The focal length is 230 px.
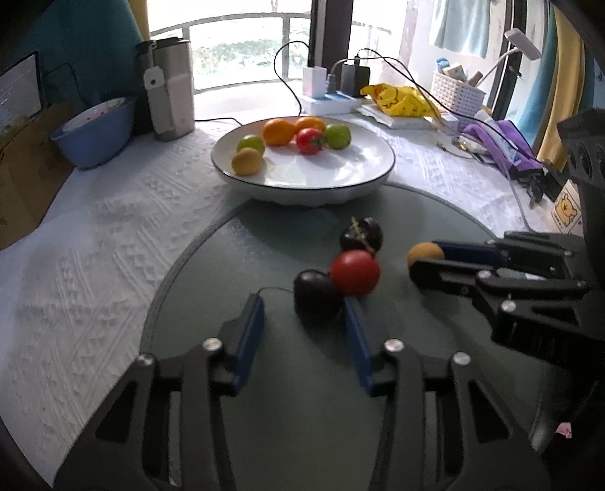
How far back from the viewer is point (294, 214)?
18.2cm

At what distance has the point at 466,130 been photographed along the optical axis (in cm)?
32.3

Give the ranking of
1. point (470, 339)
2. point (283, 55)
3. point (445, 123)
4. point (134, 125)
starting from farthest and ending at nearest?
1. point (283, 55)
2. point (445, 123)
3. point (134, 125)
4. point (470, 339)

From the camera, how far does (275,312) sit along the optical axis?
12.9cm

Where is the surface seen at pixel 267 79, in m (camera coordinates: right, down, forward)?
(-0.256, -1.258, 1.431)

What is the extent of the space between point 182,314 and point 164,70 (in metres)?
0.302

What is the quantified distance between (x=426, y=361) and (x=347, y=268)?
0.206 feet

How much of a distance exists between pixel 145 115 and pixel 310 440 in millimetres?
453

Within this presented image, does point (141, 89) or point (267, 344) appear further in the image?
point (141, 89)

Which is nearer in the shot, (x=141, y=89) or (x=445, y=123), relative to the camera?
(x=141, y=89)

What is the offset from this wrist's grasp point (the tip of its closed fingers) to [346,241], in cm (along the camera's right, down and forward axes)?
(2.9, -3.6, 1.3)

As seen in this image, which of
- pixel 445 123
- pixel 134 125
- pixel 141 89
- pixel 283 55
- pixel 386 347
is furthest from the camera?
pixel 283 55

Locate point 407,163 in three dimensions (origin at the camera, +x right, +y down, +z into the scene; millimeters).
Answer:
(134, -101, 255)

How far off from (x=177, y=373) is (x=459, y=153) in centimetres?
43.1

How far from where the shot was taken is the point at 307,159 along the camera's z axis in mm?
231

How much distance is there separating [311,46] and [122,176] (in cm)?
45.4

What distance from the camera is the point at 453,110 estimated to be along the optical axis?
0.334 m

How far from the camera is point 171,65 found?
202 millimetres

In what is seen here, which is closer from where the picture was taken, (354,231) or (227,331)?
(227,331)

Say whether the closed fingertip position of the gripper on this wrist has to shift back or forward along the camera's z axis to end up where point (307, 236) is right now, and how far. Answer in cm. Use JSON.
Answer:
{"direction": "forward", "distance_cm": 3.8}

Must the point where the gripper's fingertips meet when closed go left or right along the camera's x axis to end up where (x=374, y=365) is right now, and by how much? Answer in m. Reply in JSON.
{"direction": "right", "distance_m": 0.026}

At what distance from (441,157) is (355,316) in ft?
0.989

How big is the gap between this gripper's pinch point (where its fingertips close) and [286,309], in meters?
0.009

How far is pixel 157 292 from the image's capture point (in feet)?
0.429

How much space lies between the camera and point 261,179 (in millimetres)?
203

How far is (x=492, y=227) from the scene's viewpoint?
18.9cm

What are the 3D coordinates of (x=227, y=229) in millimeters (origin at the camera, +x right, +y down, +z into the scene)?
(-56, -11, 170)
